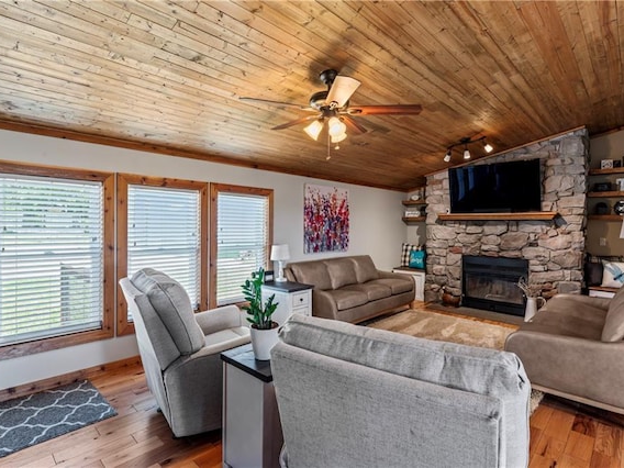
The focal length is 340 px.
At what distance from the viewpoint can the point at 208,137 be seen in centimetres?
378

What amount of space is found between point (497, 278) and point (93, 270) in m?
5.86

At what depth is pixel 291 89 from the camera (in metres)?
3.05

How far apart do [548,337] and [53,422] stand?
380 centimetres

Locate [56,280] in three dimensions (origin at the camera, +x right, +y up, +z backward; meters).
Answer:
(-2.34, -0.43, -3.22)

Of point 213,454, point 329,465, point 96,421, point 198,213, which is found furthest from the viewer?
point 198,213

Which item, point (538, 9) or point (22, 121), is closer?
point (538, 9)

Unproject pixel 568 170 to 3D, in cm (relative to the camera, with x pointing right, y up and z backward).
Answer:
(389, 96, -509)

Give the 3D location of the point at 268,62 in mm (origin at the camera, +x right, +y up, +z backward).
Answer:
(-332, 1327, -2654)

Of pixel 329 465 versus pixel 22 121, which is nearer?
pixel 329 465

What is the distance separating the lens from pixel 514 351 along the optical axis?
275 centimetres

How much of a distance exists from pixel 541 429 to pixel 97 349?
392cm

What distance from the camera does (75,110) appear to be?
115 inches

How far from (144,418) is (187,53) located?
8.89 ft

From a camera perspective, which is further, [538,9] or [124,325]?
[124,325]

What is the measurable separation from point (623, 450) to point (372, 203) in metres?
4.97

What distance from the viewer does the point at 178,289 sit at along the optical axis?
227 cm

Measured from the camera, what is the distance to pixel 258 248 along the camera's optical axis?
15.9 feet

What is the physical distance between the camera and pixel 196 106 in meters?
3.15

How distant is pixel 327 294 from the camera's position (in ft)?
15.1

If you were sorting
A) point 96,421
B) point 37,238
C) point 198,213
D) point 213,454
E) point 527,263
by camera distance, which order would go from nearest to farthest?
1. point 213,454
2. point 96,421
3. point 37,238
4. point 198,213
5. point 527,263

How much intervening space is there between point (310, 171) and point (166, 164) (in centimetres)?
222

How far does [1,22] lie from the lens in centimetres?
202
